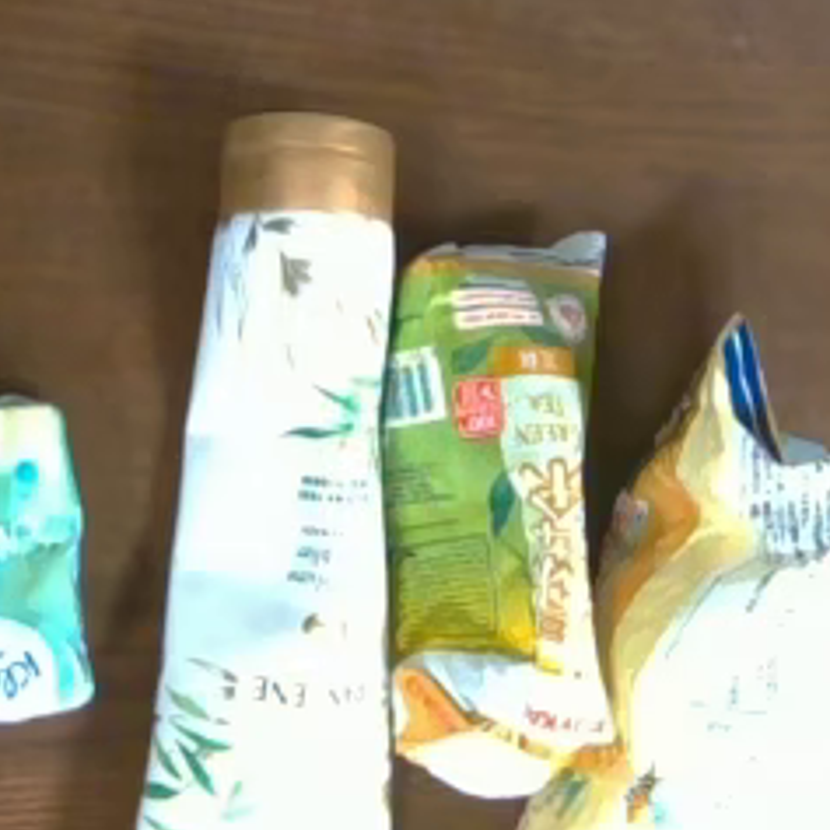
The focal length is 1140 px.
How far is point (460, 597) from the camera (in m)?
0.29
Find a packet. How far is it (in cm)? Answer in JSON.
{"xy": [495, 653], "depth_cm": 28.5}
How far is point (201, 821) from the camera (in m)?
0.27
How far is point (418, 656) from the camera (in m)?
0.29
